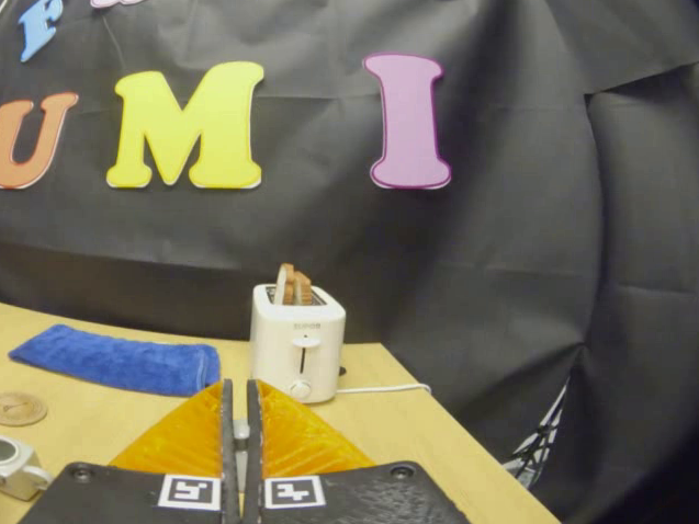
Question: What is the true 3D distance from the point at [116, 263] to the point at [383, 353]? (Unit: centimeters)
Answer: 58.6

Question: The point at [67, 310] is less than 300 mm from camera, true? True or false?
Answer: false

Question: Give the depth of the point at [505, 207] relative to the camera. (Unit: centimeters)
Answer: 63.1

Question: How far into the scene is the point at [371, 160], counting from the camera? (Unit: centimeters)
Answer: 62.2

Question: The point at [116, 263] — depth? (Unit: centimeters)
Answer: 60.9

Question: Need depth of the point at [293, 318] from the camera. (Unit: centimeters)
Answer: 44.2

